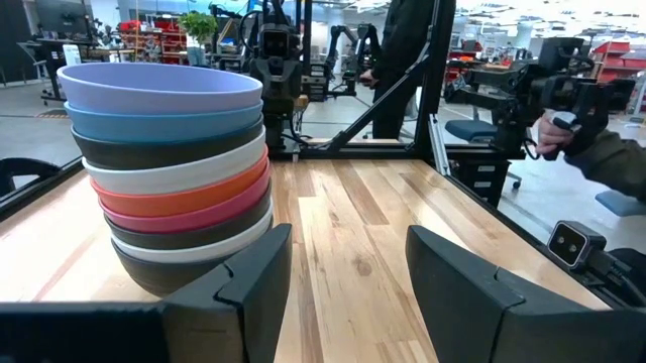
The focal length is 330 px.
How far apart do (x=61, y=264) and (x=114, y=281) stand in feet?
0.255

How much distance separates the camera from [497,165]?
2.775ft

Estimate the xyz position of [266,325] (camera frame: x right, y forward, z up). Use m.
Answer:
(-0.014, 0.078, -0.034)

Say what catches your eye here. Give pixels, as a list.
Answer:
- lavender bowl (162, 90)

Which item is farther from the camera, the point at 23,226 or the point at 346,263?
the point at 23,226

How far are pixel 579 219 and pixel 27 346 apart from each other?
3.305 m

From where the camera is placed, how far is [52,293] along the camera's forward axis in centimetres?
32.6

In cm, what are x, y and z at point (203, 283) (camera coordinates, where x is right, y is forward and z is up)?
(-2.5, 6.7, -2.0)

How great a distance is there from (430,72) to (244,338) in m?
0.767

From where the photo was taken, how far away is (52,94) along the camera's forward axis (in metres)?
4.917

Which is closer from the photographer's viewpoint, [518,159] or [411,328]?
[411,328]

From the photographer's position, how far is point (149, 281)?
0.867 ft

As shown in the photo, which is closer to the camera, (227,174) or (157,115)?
(157,115)

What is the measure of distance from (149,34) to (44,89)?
2.063 metres

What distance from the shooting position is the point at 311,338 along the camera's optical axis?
29.4 cm

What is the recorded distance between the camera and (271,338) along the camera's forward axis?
82 millimetres

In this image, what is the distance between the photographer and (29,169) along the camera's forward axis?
54.1cm

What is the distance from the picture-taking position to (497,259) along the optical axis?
425mm
